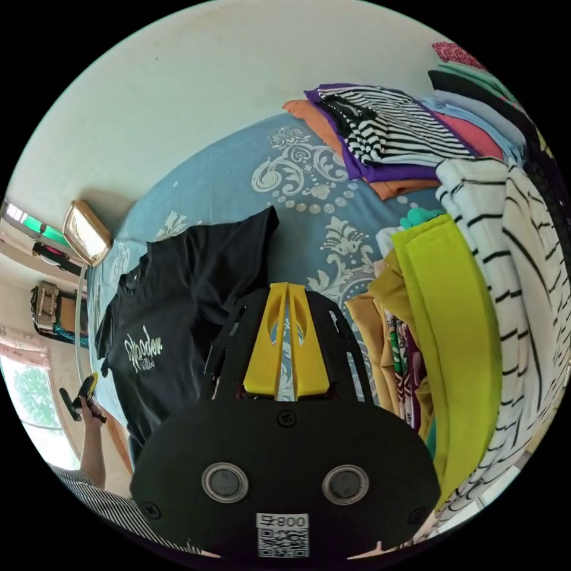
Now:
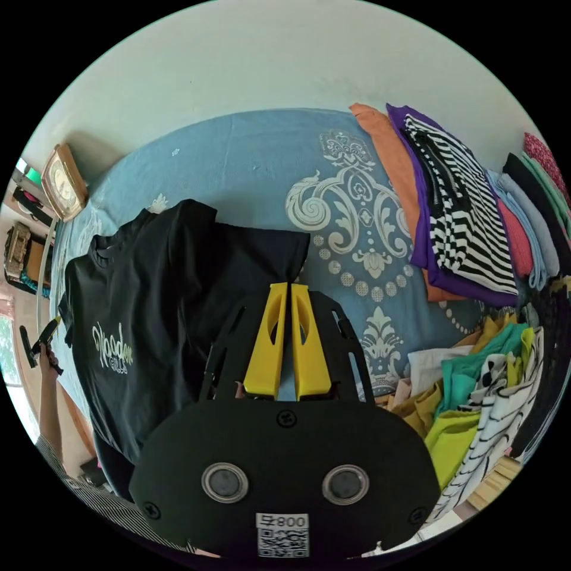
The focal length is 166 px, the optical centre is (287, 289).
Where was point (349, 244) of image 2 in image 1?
[298, 187]
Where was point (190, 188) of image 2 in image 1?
[190, 200]
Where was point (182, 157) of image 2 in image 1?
[181, 185]
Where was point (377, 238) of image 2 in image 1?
[319, 175]
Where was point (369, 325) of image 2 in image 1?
[328, 231]
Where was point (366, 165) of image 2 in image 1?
[303, 139]
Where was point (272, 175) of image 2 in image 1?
[240, 171]
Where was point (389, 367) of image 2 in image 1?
[364, 260]
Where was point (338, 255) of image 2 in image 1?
[291, 196]
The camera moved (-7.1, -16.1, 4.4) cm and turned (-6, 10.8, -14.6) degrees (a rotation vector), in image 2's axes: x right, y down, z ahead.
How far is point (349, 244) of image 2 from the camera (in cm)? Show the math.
In image 1: (298, 187)
Lens distortion: too large to triangulate
Depth: about 23.5 cm
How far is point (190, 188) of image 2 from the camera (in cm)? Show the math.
In image 1: (190, 200)
Lens distortion: too large to triangulate
Depth: about 26.3 cm
